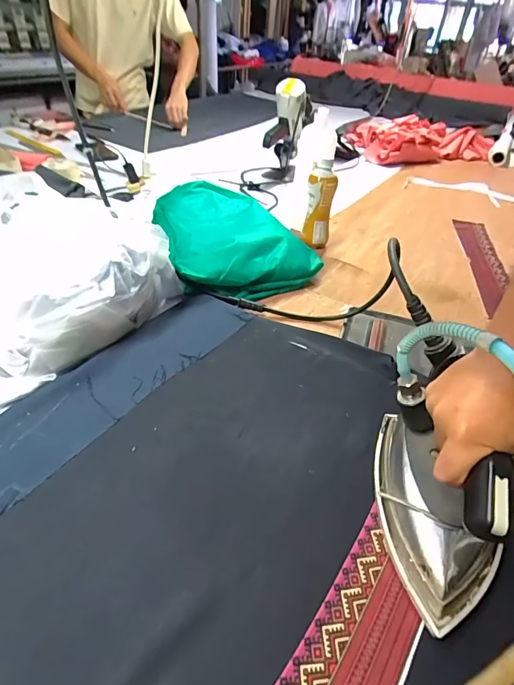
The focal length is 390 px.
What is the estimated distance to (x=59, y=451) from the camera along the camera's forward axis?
1.380 feet

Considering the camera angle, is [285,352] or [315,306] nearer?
[285,352]

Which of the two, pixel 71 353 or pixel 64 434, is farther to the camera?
pixel 71 353

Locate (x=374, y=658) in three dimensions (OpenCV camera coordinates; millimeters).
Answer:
(89, 240, 295)

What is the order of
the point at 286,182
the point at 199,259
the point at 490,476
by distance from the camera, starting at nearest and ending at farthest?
the point at 490,476 < the point at 199,259 < the point at 286,182

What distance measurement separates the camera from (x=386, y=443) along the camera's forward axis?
43.3 centimetres

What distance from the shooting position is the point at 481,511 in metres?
0.265

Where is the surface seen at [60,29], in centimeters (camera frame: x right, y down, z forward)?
(-82.0, -130.7, 161.6)

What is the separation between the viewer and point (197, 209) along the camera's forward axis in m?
0.773

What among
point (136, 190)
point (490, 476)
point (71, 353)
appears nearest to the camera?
point (490, 476)

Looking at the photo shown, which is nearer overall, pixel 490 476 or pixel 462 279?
pixel 490 476

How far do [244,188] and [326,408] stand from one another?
0.820 m

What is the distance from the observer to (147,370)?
0.513 m

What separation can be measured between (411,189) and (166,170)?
73.7 cm

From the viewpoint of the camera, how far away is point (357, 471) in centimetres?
41.2

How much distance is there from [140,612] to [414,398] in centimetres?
30.2

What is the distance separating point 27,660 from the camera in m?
0.281

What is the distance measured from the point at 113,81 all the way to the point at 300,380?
1.694 m

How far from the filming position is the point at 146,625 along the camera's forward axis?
30.8 cm

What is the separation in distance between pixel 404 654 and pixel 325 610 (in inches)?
2.51

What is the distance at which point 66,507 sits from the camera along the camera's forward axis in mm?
375

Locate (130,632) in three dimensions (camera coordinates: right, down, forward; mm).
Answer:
(-99, 227, 304)

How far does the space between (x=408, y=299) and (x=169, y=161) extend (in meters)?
0.973
